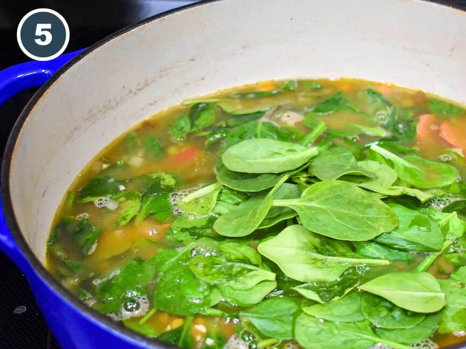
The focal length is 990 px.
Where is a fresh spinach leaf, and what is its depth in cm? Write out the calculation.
Pixel: (311, 256)
Endpoints: (258, 246), (386, 264)
Size in pixels = sqrt((386 - 258)^2 + (264 - 246)^2) = 129 px
True size: about 6.1 cm
Distance from the camera = focal length * true size / size in pixels = 990 * 6.1 / 129 = 46.8 cm
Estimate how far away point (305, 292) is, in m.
0.450
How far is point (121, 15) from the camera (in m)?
0.615
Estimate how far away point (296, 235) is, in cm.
46.9
